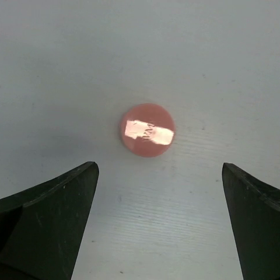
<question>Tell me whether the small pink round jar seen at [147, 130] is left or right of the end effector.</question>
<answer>left</answer>
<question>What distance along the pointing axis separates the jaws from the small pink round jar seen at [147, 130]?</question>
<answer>65mm</answer>
